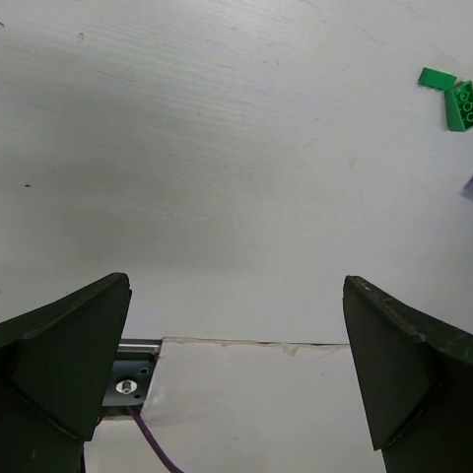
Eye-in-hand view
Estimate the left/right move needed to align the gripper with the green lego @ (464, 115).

My estimate is 16.1 centimeters to the right.

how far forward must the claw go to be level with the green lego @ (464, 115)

16.5 centimeters.

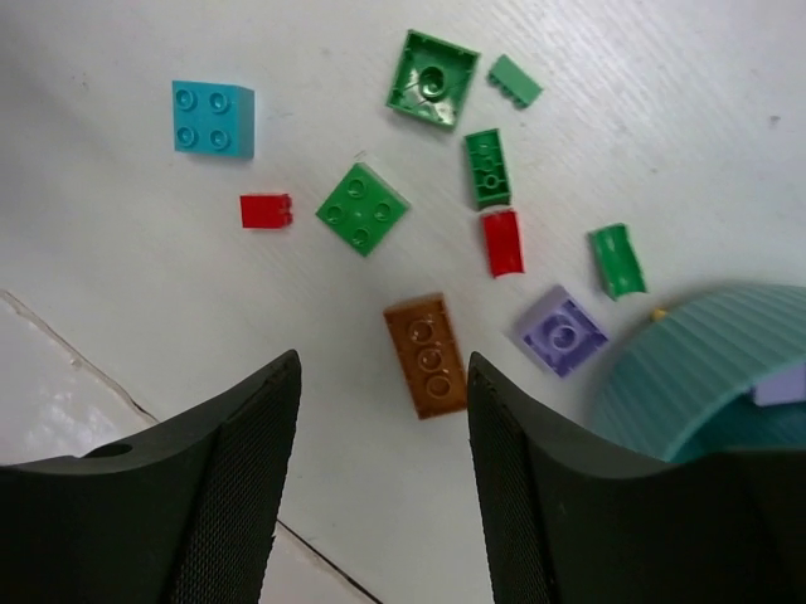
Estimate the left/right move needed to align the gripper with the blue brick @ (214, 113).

My estimate is 8.1 centimeters to the left.

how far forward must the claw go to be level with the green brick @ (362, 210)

9.9 centimeters.

